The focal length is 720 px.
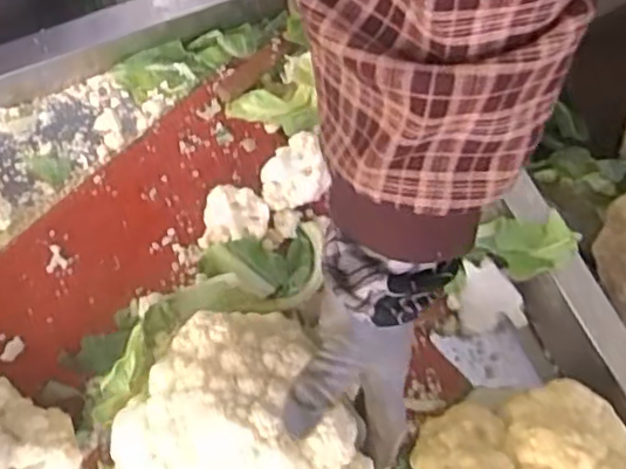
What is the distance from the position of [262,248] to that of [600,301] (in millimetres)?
247

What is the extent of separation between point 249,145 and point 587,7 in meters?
0.364

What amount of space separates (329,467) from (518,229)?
0.252 metres

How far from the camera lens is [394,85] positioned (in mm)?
297

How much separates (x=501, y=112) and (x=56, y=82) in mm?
433

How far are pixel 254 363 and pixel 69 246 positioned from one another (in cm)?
20.7

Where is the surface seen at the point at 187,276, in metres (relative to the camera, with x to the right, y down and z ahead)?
(-0.104, 0.033, 0.578)

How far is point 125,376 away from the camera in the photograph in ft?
1.509

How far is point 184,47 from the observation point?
2.094 feet

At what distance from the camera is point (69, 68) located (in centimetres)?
61.3

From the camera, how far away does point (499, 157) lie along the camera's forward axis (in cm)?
33.3

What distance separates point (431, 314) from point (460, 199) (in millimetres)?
235

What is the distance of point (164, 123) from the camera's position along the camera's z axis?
0.618 metres

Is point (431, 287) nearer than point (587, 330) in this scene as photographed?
Yes

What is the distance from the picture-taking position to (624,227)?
2.376ft

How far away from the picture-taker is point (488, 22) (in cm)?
28.6

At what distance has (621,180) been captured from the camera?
2.652 ft

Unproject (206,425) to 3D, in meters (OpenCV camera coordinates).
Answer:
(-0.064, 0.110, 0.422)

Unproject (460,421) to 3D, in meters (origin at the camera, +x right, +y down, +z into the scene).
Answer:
(0.090, 0.121, 0.510)

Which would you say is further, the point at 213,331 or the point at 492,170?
the point at 213,331

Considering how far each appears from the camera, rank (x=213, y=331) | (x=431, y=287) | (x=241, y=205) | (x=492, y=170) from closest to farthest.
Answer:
(x=492, y=170), (x=431, y=287), (x=213, y=331), (x=241, y=205)

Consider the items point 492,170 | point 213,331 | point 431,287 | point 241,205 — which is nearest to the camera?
point 492,170
